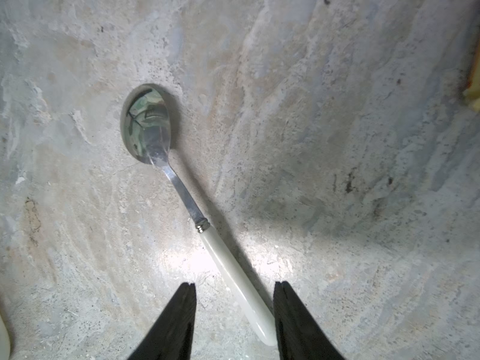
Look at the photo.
I need to move sideways to line up with the spoon, and the move is 53 millimeters to the left.
Looking down the gripper's axis, the fingertips are behind the spoon by 62 millimeters.
